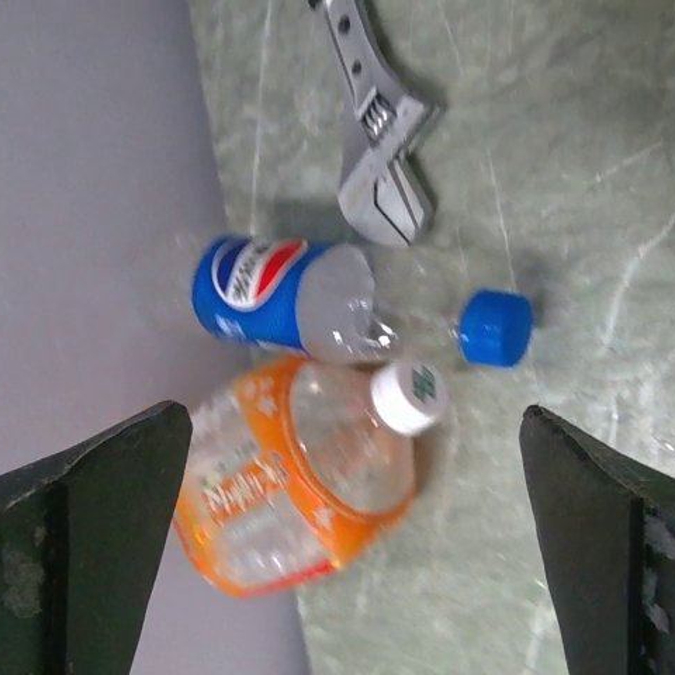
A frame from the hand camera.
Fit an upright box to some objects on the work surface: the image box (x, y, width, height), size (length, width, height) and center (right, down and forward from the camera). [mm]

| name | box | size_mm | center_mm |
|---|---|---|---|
| clear Pepsi bottle | [190, 235, 344, 132] | [165, 51, 60] | [10, -15, 282] |

